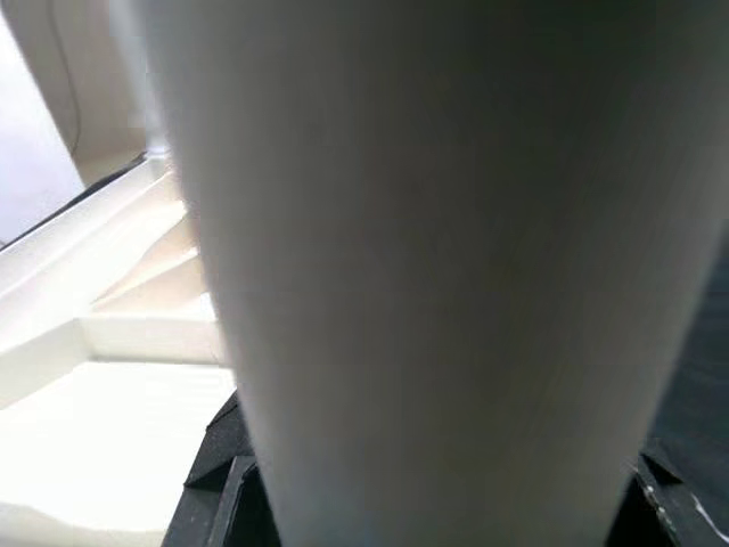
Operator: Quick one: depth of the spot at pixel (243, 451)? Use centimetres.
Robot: Close to 6.8cm.
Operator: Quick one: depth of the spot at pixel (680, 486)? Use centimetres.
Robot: Close to 6.5cm.
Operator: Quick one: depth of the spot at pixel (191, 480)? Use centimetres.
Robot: Close to 6.8cm.
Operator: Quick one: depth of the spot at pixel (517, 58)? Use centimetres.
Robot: Close to 3.6cm.
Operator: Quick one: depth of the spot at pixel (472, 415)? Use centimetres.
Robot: Close to 4.9cm.
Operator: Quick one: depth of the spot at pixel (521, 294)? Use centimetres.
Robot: Close to 4.3cm.
